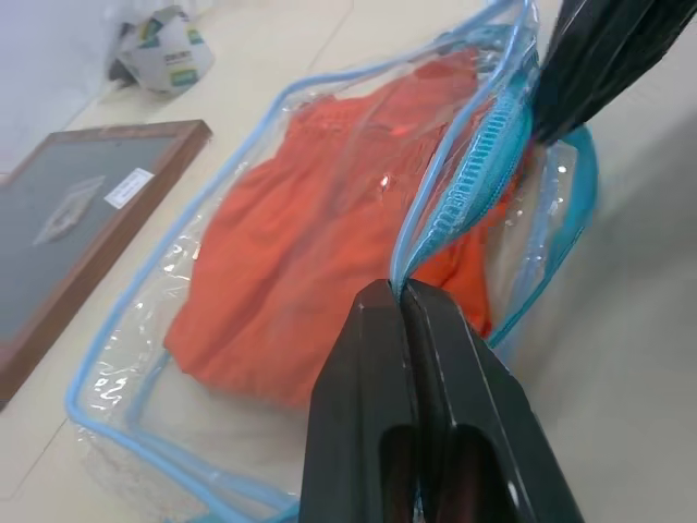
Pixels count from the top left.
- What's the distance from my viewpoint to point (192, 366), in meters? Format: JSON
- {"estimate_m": 0.212}
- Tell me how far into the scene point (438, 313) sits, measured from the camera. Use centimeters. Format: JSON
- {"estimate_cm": 7.4}
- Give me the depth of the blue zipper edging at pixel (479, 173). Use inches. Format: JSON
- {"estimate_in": 3.9}
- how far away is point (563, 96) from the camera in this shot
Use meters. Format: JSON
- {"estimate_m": 0.112}
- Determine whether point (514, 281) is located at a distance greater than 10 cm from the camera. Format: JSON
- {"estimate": true}
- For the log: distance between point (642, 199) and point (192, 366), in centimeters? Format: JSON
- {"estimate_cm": 22.0}
